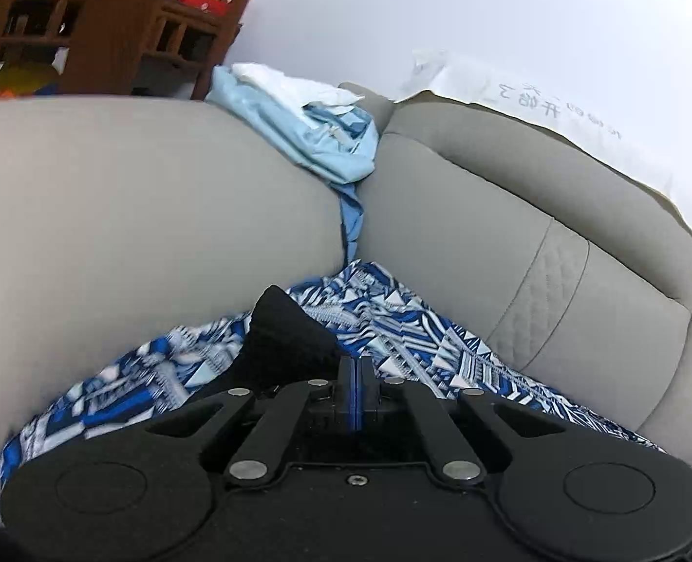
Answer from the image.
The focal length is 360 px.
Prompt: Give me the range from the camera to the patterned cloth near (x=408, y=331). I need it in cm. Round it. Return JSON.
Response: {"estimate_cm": 45}

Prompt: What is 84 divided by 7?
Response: It is 12.

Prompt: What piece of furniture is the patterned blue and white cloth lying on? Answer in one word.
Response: Sofa

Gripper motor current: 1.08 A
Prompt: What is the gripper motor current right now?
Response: The gripper motor current is 1.08 A.

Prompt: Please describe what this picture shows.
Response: A black gripper is in front of a grey padded sofa with a patterned cover on its seat, some folded fabric on top and wooden furniture behind.

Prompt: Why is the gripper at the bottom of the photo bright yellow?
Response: The gripper is not yellow; it is black.

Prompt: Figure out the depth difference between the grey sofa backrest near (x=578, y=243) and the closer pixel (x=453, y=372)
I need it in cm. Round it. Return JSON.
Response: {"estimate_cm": 8}

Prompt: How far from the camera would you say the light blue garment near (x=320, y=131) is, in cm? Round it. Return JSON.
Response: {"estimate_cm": 54}

